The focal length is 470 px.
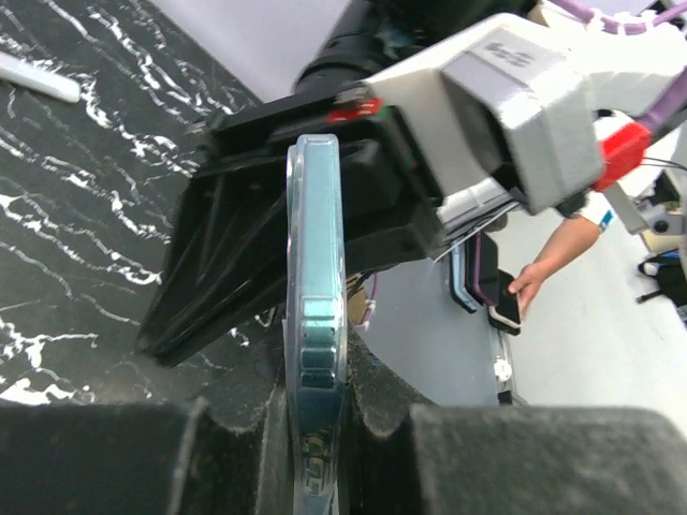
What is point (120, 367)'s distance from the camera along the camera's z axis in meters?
0.373

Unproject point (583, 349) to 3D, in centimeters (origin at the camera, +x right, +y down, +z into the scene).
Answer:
(125.3, 48.1, 246.7)

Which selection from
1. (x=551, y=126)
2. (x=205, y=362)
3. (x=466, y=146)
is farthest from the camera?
(x=205, y=362)

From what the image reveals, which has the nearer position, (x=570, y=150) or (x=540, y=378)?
(x=570, y=150)

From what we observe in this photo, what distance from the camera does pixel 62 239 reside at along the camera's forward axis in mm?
384

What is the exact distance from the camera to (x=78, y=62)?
480mm

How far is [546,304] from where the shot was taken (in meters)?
2.711

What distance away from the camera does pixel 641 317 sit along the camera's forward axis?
2400 mm

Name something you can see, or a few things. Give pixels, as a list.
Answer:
- clear phone case [313, 279]

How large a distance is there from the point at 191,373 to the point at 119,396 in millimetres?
70

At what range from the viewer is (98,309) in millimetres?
380

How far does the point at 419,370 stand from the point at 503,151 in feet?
1.959

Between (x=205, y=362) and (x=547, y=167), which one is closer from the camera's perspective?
(x=547, y=167)

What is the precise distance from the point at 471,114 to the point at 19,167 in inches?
15.52

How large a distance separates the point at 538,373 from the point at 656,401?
533 mm

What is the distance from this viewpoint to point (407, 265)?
32.35 inches

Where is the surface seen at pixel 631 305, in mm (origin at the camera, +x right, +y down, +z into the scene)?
(1493, 249, 2455)

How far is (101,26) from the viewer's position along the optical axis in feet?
1.731
